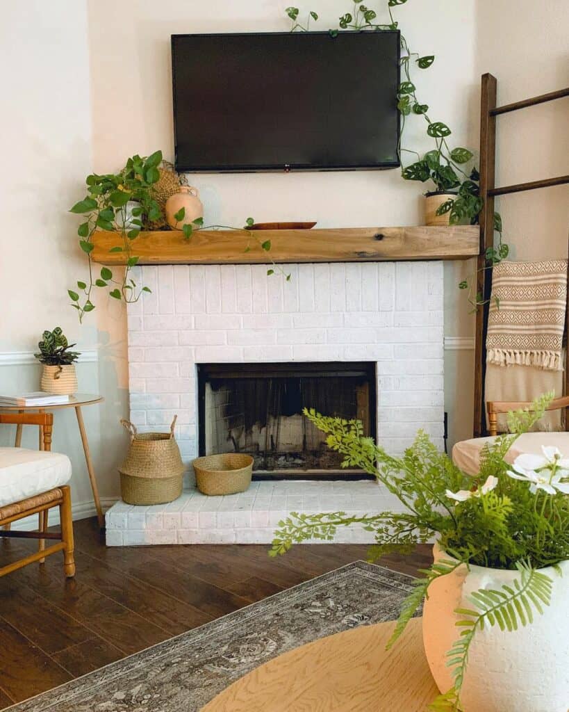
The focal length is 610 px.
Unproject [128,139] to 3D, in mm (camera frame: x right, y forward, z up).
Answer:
(-756, 2982, 1052)

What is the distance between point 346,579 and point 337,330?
47.1 inches

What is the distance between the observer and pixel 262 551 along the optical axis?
8.26 feet

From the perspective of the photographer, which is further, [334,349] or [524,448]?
[334,349]

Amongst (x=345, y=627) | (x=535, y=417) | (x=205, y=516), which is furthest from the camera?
(x=205, y=516)

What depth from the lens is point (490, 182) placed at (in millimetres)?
2848

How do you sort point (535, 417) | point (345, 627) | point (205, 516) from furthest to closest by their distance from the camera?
point (205, 516)
point (345, 627)
point (535, 417)

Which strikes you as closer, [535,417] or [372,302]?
[535,417]

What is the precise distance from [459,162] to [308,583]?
1.98m

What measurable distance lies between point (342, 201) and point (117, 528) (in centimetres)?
182

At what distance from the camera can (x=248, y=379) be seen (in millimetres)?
3111

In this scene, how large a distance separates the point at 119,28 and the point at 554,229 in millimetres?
2252

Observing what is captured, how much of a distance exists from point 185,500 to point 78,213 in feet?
4.58

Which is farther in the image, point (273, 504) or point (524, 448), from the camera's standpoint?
point (273, 504)

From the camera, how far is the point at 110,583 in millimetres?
2229

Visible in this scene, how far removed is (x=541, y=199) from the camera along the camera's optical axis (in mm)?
2807

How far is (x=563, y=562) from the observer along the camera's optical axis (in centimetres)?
76

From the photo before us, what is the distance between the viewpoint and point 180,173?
297 cm

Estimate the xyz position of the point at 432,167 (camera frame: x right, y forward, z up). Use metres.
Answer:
(0.68, 2.83, 0.87)

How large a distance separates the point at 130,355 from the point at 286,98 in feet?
4.68

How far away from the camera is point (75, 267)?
2953mm

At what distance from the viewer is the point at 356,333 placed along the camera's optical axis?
9.71 ft

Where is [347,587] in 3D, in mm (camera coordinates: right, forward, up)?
(220, 2139, -805)
